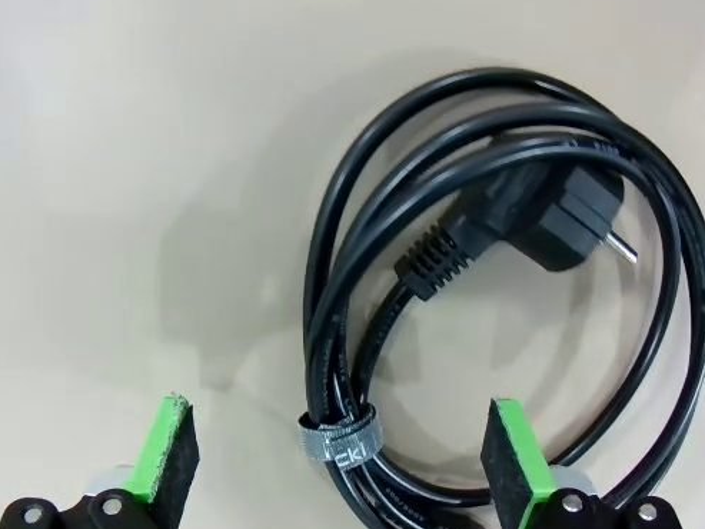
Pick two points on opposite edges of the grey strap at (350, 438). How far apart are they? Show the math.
Real size: about 2.4 cm
Edge pixels: (306, 452), (381, 429)
Apparent size = sqrt((381 - 306)^2 + (452 - 429)^2) = 78 px
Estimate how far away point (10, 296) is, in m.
0.152
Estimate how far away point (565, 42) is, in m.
0.144
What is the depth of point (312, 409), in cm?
14.8
